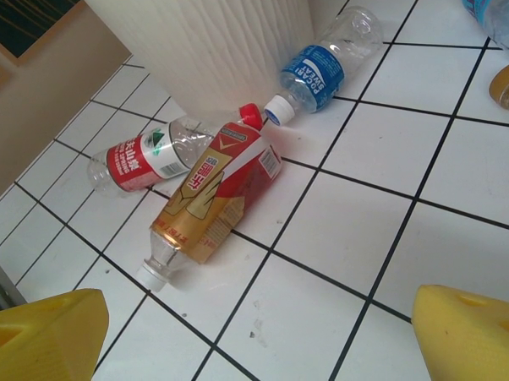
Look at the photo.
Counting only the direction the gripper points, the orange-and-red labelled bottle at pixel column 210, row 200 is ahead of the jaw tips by 0.203 meters.
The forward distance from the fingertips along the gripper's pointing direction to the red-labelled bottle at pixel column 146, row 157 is 0.291 meters.
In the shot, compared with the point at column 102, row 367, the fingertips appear higher.
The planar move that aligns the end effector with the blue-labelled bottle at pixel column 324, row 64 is 0.074 meters right and 0.026 meters up.
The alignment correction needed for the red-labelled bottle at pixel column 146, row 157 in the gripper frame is 0.125 meters left and 0.075 meters down.
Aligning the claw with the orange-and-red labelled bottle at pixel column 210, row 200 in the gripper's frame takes 0.042 meters left and 0.082 meters down.
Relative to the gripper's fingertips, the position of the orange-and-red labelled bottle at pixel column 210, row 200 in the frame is higher.
